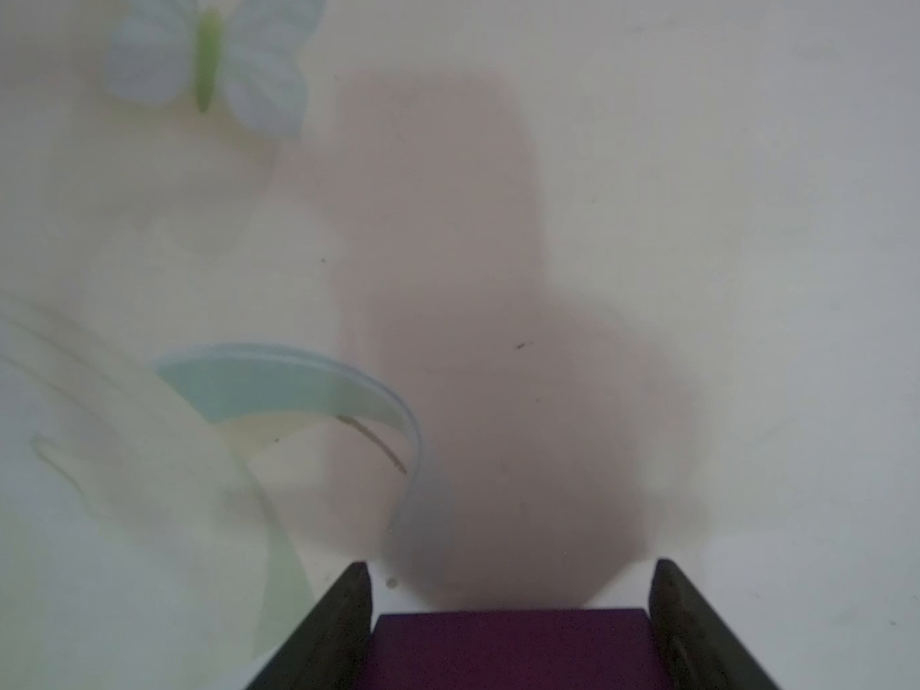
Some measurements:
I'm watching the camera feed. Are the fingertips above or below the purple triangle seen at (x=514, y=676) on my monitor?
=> above
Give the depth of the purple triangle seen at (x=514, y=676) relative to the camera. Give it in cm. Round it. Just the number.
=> 8
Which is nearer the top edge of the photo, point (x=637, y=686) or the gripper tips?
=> the gripper tips
